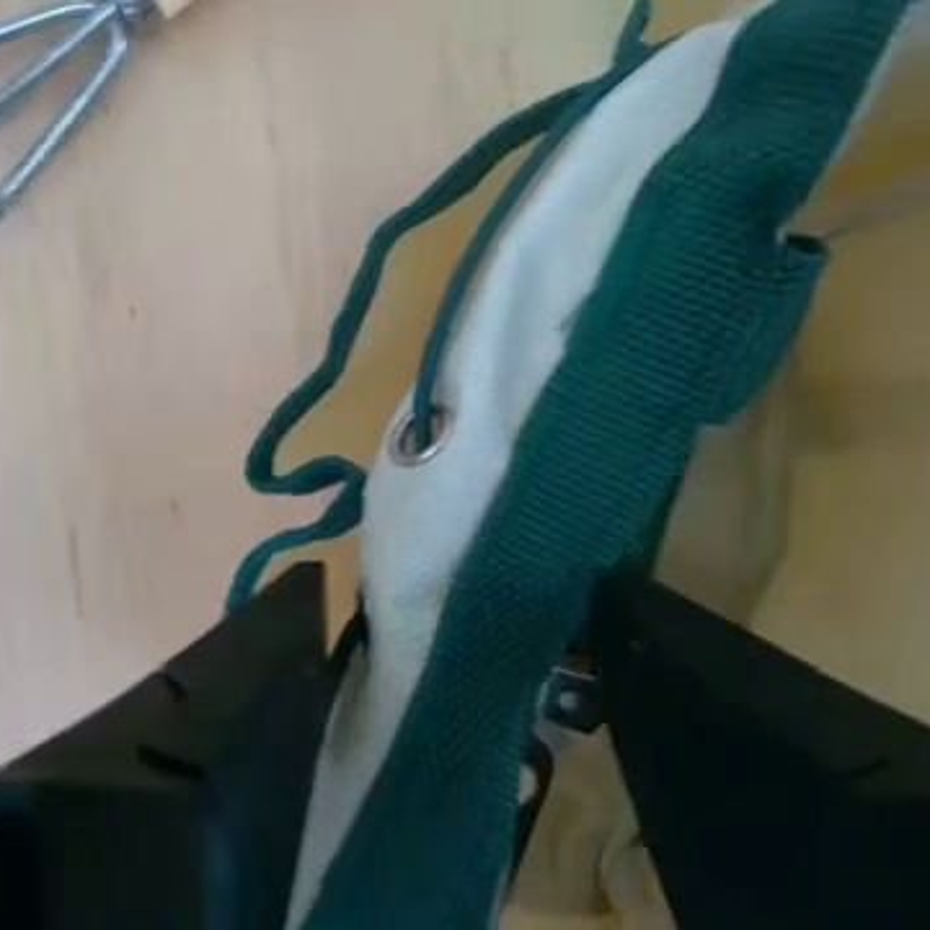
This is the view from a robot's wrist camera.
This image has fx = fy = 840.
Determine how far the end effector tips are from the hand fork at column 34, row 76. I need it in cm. 15.8
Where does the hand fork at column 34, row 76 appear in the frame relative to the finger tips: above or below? above
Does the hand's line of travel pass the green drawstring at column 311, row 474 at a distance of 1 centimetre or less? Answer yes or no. no
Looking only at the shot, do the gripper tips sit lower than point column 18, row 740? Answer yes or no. no
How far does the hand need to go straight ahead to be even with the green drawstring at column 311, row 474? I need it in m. 0.095
